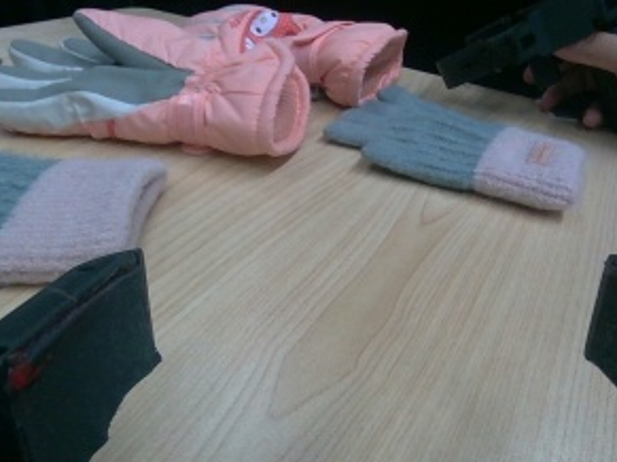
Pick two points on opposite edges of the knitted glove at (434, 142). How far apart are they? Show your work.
True size ~ 15.3 cm
Edge pixels: (345, 113), (579, 189)
Size in the image = sqrt((579 - 345)**2 + (189 - 113)**2) = 246 px
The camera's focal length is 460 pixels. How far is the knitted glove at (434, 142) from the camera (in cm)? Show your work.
Distance from the camera = focal length * true size / size in the image = 460 * 15.3 / 246 = 28.6 cm
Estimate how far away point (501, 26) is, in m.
0.364
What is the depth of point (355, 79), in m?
0.309
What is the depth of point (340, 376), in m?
0.152
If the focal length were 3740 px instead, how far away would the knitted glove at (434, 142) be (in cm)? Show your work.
Distance from the camera = focal length * true size / size in the image = 3740 * 15.3 / 246 = 232.6 cm
